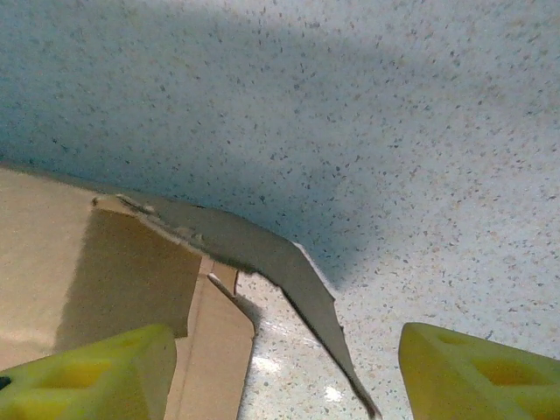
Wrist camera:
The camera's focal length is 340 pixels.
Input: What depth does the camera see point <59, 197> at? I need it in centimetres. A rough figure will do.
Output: Roughly 11 centimetres from the viewpoint.
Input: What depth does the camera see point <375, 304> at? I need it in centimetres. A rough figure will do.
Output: Roughly 25 centimetres from the viewpoint.
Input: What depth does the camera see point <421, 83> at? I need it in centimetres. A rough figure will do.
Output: Roughly 24 centimetres from the viewpoint.
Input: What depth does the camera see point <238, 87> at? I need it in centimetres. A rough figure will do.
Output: Roughly 25 centimetres from the viewpoint.
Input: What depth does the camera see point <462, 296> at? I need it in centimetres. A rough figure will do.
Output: Roughly 24 centimetres from the viewpoint.
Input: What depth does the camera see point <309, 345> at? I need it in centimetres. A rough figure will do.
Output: Roughly 26 centimetres from the viewpoint.
